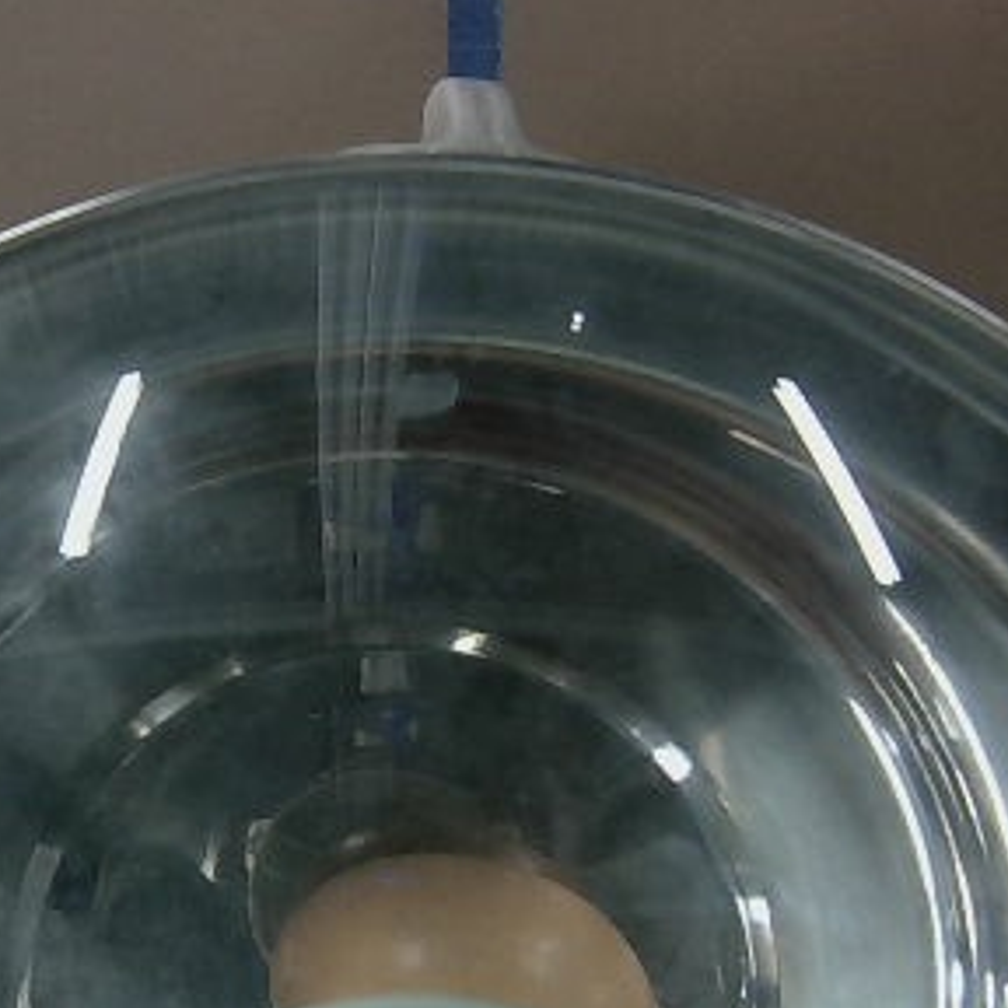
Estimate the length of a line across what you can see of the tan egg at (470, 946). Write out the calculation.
True span: about 5.8 cm
Endpoints: (289, 919), (642, 972)
Span in pixels = sqrt((642 - 289)^2 + (972 - 919)^2) = 357 px
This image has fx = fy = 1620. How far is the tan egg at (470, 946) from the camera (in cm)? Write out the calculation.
Depth = focal length * true span / span in pixels = 1620 * 5.8 / 357 = 26.3 cm
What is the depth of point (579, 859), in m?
0.26
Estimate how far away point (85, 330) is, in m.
0.20
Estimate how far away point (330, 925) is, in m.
0.26
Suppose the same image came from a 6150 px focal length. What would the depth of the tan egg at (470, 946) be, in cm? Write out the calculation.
Depth = focal length * true span / span in pixels = 6150 * 5.8 / 357 = 99.9 cm
